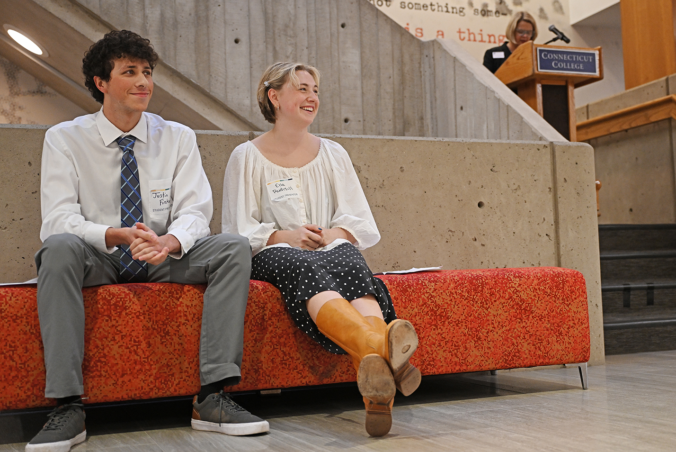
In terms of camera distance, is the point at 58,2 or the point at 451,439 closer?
the point at 451,439

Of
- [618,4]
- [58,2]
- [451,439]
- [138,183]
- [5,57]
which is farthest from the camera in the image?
[618,4]

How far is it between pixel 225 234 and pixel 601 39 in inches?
297

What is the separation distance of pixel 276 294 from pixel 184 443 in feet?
1.83

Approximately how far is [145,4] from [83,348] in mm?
3043

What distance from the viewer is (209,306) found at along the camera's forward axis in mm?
1921

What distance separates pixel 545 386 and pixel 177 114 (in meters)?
3.12

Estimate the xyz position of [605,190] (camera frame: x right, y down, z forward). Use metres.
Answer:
(2.66, -0.35, 6.48)

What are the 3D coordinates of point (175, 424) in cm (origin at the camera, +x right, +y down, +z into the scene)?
(-50, 61, 200)

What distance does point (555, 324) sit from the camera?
2457 millimetres

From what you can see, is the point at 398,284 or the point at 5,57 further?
the point at 5,57

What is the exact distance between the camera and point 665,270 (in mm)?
4266

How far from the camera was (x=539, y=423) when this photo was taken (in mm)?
1839

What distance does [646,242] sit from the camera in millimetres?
4602

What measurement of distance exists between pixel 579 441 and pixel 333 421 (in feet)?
2.37

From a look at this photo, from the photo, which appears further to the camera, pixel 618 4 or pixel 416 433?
pixel 618 4

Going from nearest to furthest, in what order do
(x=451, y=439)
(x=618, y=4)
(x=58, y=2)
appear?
(x=451, y=439) → (x=58, y=2) → (x=618, y=4)

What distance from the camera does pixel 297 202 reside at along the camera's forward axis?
2.43 m

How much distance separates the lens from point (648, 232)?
462 cm

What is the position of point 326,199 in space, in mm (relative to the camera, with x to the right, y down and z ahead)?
(-43, -102, 2502)

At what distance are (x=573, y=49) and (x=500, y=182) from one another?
66.3 inches

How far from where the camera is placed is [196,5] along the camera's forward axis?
4344 millimetres

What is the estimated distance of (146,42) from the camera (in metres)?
2.23
